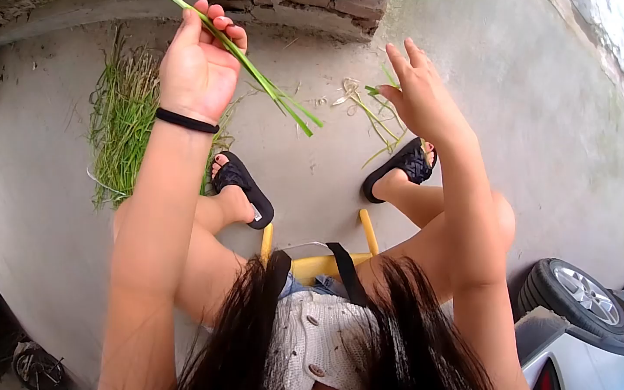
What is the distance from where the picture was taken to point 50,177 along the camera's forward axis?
31.40 inches

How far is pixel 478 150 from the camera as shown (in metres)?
0.240

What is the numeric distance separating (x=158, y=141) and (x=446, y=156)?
27.1 cm

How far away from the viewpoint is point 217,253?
1.273 feet

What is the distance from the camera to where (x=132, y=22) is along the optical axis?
2.024 feet

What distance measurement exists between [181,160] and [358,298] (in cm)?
34.5

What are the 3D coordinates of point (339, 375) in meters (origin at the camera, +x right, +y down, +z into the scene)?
(0.030, 0.172, 0.211)

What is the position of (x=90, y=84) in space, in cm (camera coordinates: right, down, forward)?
(-82.1, -41.6, 67.6)

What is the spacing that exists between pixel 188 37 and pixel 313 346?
1.061 feet

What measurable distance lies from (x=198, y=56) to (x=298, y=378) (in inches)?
11.63

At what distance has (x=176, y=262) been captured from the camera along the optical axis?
0.242 m

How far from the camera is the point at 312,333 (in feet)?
0.889

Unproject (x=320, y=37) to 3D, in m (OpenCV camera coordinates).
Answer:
(0.033, -0.434, 0.649)

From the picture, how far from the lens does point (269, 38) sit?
2.137 ft

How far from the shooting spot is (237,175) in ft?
2.287

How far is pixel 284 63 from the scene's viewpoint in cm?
67.4

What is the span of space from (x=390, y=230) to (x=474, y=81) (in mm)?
554
